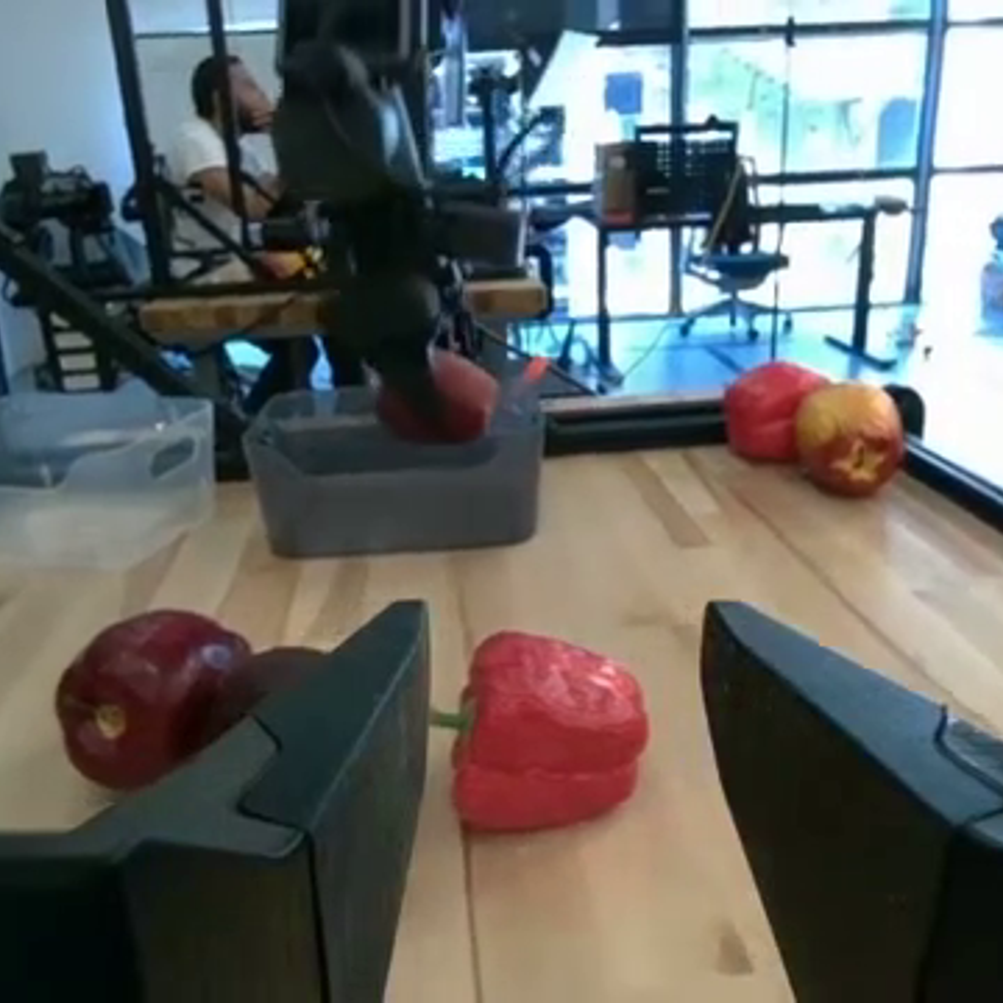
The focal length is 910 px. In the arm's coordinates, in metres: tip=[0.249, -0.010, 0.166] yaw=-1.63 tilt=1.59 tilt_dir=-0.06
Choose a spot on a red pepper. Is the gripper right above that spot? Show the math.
Red pepper: pixel (547, 731)
Where the gripper would land: below the picture
Offset right in the picture ≈ -0.002 m
Offset up in the picture ≈ 0.187 m
Picture right, in the arm's axes = (cos(yaw), sin(yaw)) = (cos(-1.63), sin(-1.63)) = (-0.059, -0.998)
Picture up, in the arm's axes = (-sin(yaw), cos(yaw)) = (0.998, -0.059)
Move = offset right × picture right + offset up × picture up = -0.002 × (-0.059, -0.998) + 0.187 × (0.998, -0.059) = (0.187, -0.009) m
Goal = tip + move = (0.249, -0.010) + (0.187, -0.009) = (0.436, -0.019) m
Distance to move = √(0.187² + (-0.009)²) = 0.187 m
Lined up (within 0.02 m)? 0.187 ≥ 0.02, so no
